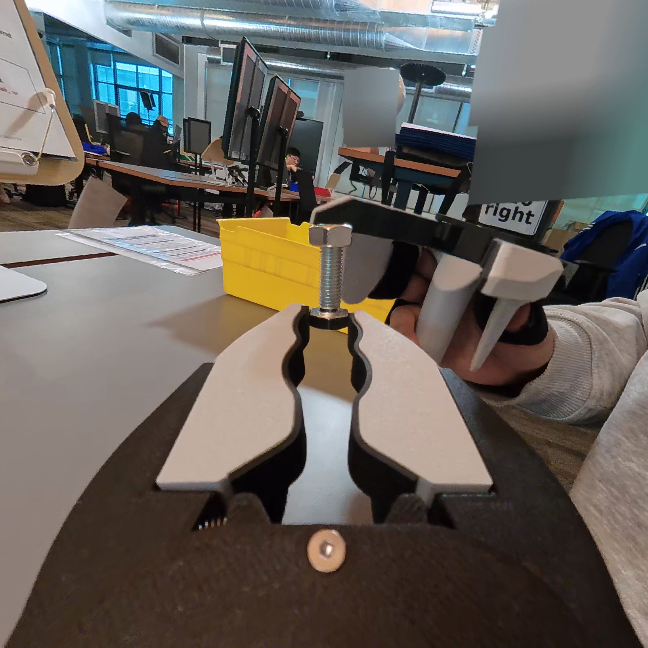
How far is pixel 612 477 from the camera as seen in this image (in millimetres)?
196

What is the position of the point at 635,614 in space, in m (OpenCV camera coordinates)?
(0.158, 0.147, 0.152)

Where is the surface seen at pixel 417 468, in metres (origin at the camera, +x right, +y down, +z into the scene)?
(0.020, 0.030, 0.065)

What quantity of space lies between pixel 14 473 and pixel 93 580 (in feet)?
0.63

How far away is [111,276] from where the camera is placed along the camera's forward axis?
0.46m

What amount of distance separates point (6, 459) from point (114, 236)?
0.58m

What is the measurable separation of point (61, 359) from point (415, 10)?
5113 mm

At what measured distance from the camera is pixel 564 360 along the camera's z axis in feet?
0.87

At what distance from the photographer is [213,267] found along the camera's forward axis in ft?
1.93

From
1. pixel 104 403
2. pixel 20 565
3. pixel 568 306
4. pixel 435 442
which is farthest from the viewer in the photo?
pixel 568 306

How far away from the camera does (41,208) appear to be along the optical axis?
369.9 centimetres

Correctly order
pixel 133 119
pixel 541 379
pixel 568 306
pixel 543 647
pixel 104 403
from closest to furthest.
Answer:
pixel 543 647 → pixel 104 403 → pixel 541 379 → pixel 568 306 → pixel 133 119

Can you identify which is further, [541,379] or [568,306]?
[568,306]

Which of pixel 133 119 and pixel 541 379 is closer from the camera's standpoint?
pixel 541 379

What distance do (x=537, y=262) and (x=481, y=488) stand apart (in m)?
0.09

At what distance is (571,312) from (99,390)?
1.386ft

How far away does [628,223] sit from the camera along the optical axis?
1.89m

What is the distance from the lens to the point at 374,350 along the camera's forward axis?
0.327 ft

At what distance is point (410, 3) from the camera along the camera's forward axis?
372.1 cm

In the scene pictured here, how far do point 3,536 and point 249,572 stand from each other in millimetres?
183

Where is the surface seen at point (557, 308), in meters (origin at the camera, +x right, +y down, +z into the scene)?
(0.238, -0.015, 0.317)

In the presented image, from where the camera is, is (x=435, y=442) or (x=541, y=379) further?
(x=541, y=379)

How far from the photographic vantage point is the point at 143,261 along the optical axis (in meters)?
0.54
